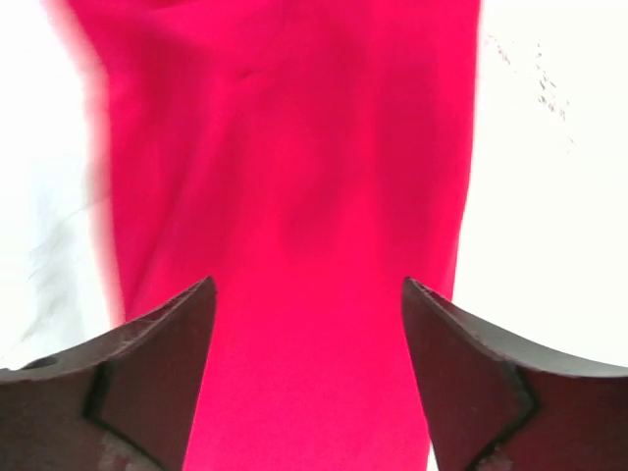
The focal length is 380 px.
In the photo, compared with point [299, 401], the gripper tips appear higher.
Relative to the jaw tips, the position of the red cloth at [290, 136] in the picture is higher.
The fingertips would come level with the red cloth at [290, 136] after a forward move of 9 cm.
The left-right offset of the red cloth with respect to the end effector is 1 cm left.
